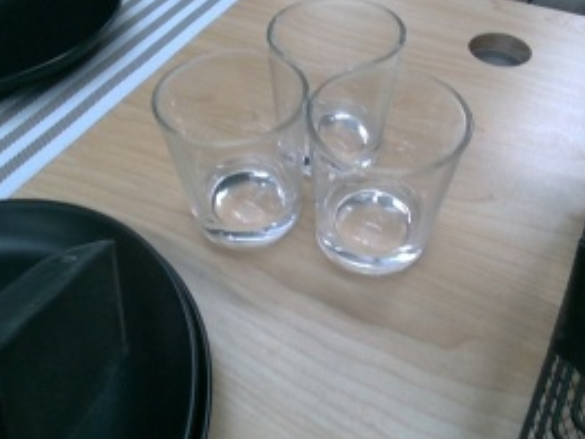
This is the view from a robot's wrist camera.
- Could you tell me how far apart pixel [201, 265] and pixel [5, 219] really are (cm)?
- 10.3 cm
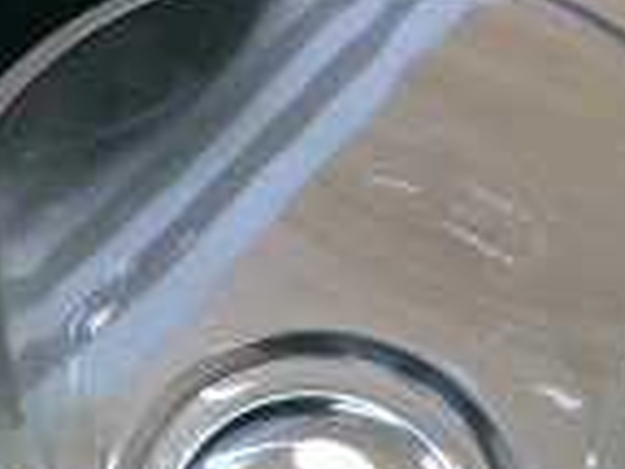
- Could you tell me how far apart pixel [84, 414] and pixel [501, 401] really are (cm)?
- 5.5 cm
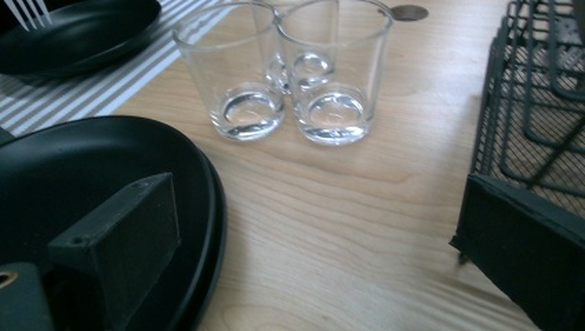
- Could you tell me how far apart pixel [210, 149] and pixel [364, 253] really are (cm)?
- 14.5 cm
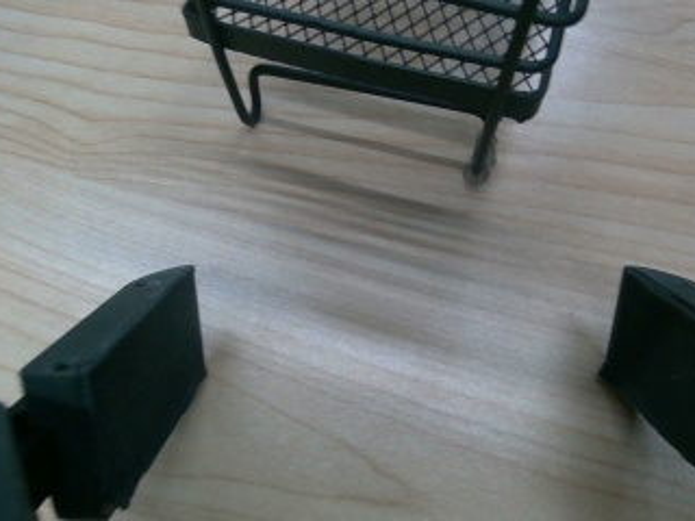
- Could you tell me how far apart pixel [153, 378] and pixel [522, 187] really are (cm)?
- 9.5 cm
